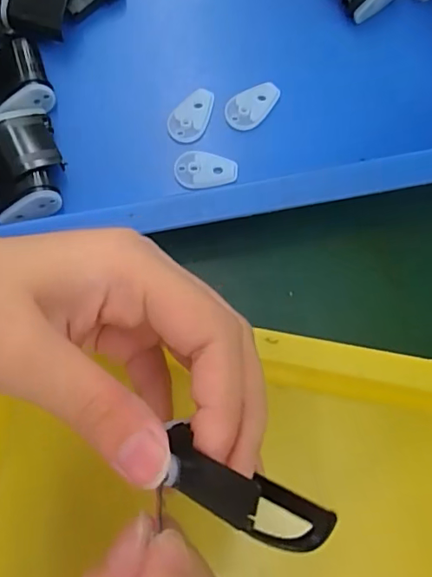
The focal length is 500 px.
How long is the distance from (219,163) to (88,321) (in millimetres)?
164

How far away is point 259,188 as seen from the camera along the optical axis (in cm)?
24.4

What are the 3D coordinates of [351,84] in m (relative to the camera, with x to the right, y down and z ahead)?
(0.080, -0.122, 0.292)

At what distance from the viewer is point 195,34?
0.980 feet

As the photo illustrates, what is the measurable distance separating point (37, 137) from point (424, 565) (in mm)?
305

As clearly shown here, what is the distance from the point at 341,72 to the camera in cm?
29.5

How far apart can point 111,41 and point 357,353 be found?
0.789ft

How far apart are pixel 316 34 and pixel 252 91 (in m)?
0.06

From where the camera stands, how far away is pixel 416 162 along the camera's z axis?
0.814ft

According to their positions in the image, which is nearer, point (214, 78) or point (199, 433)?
point (199, 433)

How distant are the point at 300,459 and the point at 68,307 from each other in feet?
0.61

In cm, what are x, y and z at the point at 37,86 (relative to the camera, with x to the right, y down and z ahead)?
(-10.2, -11.5, 26.8)

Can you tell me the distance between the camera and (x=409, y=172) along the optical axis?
0.25 m

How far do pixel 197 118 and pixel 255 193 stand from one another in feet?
0.24

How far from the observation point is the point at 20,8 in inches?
10.88

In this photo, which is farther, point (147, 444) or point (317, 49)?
point (317, 49)

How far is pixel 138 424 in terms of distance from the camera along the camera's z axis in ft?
0.44

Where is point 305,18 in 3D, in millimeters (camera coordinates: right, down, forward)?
(56, -168, 299)

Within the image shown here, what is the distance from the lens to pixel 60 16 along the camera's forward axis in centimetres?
28.1

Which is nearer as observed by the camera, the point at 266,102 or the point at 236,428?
the point at 236,428

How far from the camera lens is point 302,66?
295 millimetres
